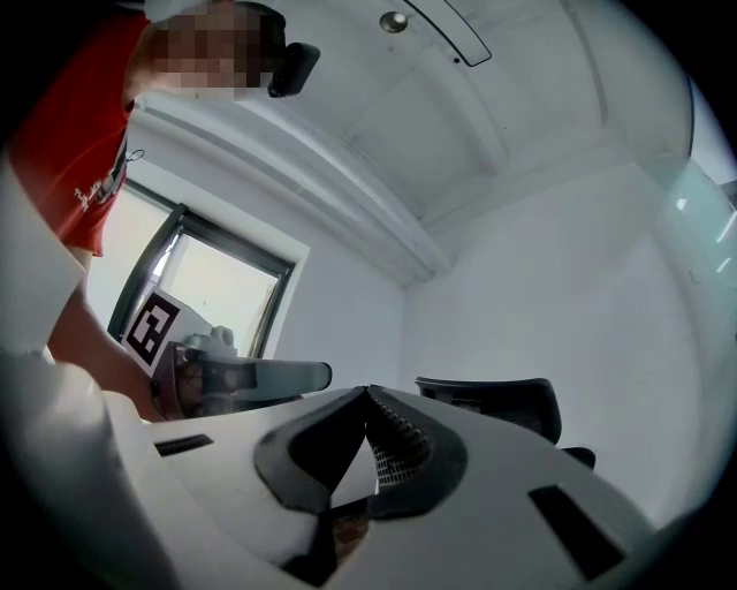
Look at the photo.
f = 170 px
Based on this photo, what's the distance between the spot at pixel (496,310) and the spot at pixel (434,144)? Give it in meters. 1.89 m.
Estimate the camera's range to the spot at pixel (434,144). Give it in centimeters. 154 cm.
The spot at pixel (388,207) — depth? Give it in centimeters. 102 cm.
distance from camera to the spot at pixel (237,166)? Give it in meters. 0.80 m.
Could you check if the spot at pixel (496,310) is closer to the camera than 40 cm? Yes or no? No.
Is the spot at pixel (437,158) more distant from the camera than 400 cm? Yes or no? No.
